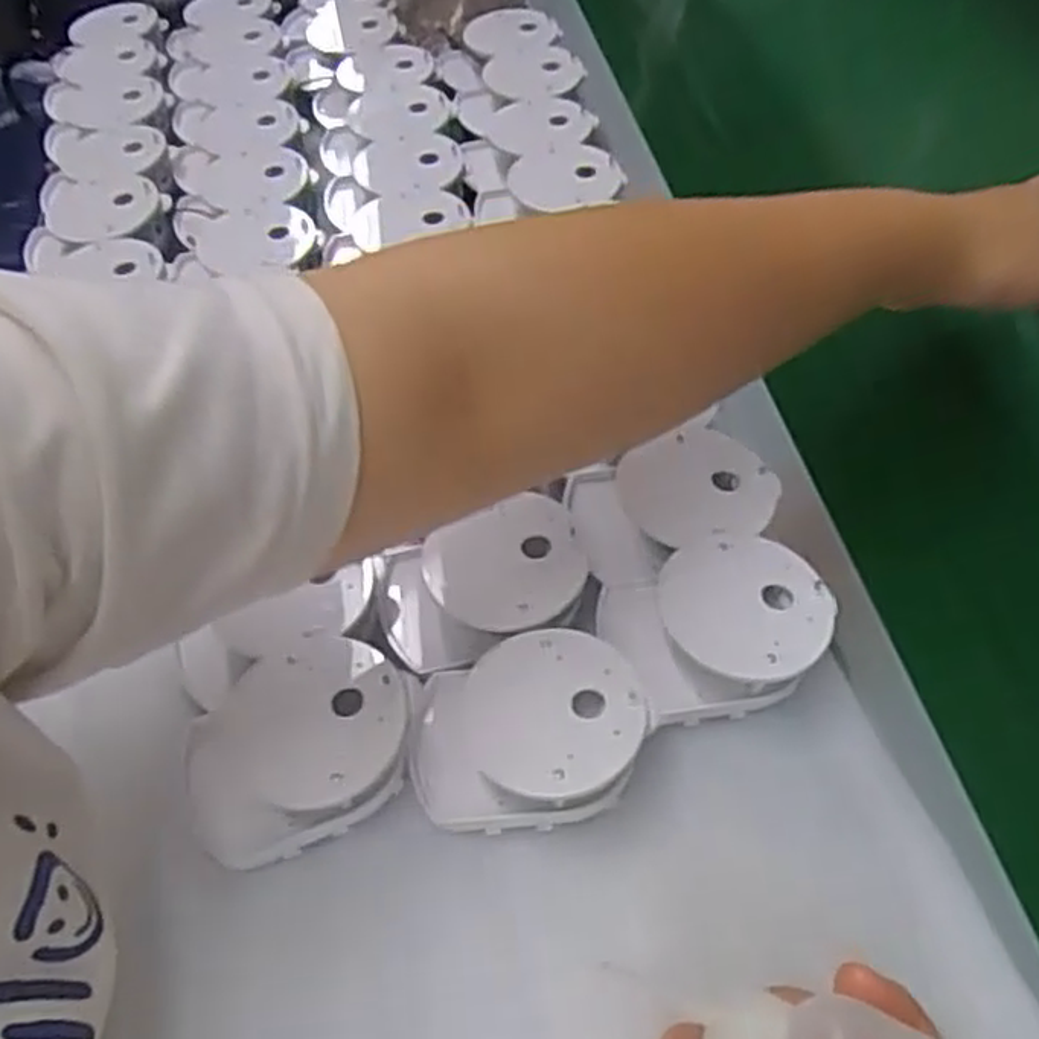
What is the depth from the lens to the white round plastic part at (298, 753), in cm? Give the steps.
Edges: (299, 642), (298, 853)
Physical span parallel to the image plane ≈ 7.6 cm
Span in pixels = √((299 − 298)² + (853 − 642)²) = 211 px
Focal length ≈ 990 px
Distance from the camera = focal length × physical span / span in pixels = 990 × 7.6 / 211 = 35.7 cm
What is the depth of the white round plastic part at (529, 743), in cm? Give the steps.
Edges: (415, 728), (649, 728)
Physical span parallel to the image plane ≈ 8.4 cm
Span in pixels = 649 − 415 = 234 px
Distance from the camera = focal length × physical span / span in pixels = 990 × 8.4 / 234 = 35.5 cm
